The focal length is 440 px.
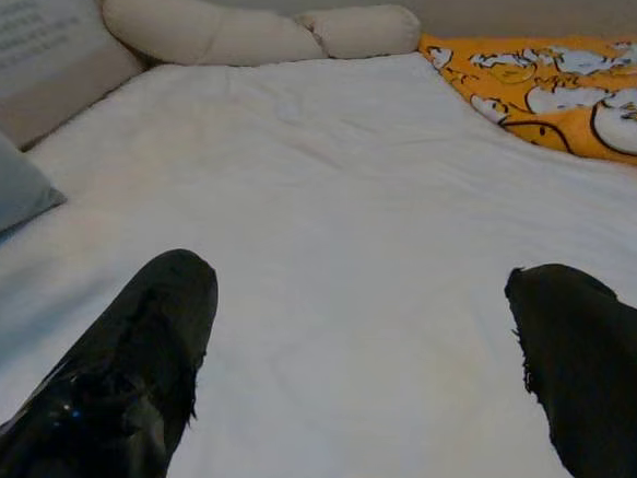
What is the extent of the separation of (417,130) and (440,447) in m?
0.52

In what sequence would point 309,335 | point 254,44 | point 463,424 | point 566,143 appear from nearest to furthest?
1. point 463,424
2. point 309,335
3. point 566,143
4. point 254,44

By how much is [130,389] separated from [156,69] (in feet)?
3.69

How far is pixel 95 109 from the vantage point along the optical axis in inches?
32.37

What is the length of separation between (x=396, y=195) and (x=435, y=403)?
0.28m

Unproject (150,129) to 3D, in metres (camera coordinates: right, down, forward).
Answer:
(-0.277, -0.179, 0.731)

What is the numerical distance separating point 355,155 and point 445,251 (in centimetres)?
23.9

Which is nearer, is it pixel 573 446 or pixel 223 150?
pixel 573 446

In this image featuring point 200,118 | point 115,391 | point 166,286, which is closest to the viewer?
point 115,391

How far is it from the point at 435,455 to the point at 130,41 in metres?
1.10

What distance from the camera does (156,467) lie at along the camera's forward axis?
6.7 centimetres

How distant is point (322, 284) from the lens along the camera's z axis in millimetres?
401

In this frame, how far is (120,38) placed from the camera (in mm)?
1029

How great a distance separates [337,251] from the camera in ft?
1.45

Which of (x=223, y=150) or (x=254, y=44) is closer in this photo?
(x=223, y=150)

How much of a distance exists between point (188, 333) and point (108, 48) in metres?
1.03

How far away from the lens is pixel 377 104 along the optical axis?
0.80 m

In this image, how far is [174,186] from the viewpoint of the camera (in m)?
0.57

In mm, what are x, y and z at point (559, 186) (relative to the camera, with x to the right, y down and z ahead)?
(290, -63, 521)

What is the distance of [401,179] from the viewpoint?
558mm

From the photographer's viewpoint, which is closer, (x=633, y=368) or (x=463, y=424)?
(x=633, y=368)

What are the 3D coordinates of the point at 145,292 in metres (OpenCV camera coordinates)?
(-0.030, 0.009, 0.079)

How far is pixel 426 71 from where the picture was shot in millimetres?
943
